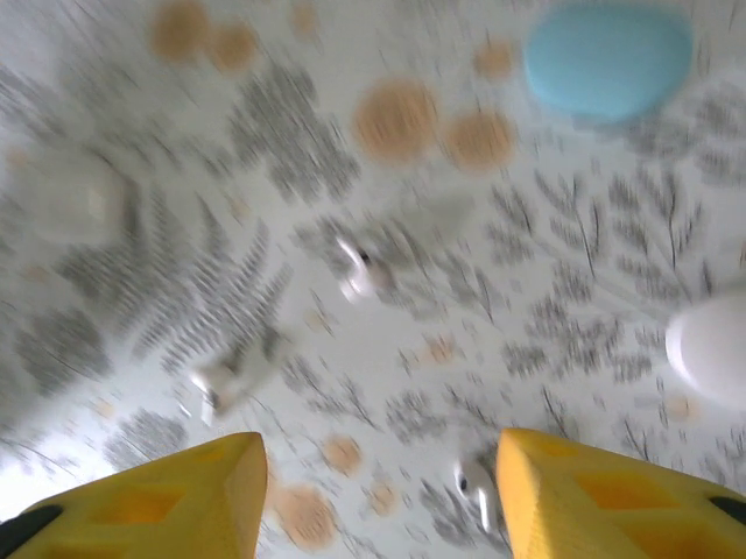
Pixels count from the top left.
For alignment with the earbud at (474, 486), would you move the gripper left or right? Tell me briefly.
right
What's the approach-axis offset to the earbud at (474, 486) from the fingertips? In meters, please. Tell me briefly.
Around 0.073 m forward.
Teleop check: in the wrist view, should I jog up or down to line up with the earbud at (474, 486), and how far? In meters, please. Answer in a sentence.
You need 0.096 m down.
